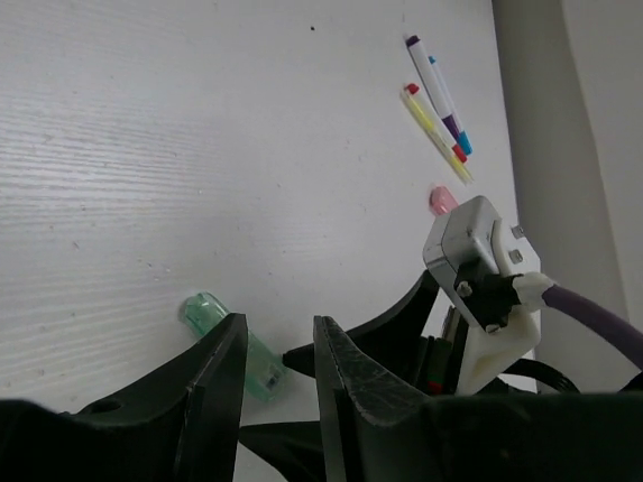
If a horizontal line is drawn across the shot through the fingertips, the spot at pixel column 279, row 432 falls below it.
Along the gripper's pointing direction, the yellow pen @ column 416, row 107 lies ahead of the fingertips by 33.1 cm.
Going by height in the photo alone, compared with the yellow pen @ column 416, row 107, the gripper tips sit lower.
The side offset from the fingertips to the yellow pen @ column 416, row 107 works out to 13.0 cm to the right.
